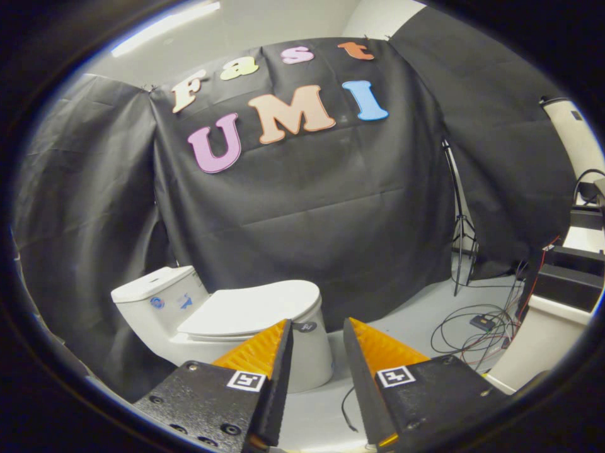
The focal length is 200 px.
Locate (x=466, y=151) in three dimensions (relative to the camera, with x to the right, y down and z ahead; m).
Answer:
(0.768, -0.427, 0.664)

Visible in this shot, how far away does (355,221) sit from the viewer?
0.804m

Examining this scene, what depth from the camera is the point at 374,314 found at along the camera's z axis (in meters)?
0.851

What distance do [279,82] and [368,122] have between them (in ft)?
1.752

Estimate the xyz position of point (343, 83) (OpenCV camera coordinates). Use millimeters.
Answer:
(185, -843, 762)

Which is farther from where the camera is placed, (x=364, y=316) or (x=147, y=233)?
(x=364, y=316)

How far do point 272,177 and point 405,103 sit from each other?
777 mm

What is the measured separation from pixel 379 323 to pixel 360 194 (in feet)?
2.268

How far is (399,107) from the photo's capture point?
2.397 ft

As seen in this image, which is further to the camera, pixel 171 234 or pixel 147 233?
pixel 171 234

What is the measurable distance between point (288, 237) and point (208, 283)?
480mm

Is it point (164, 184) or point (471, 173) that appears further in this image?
point (164, 184)

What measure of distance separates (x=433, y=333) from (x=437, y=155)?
95.0 centimetres

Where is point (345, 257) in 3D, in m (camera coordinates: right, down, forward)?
(0.176, 0.146, 0.825)

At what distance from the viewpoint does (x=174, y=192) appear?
33.60 inches

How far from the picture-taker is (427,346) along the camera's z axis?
52.3 centimetres

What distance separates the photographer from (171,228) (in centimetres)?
82.9

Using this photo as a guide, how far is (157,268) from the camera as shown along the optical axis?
712 millimetres

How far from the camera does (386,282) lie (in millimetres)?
846

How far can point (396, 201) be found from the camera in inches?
30.89

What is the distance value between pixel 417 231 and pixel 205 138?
1.138 m
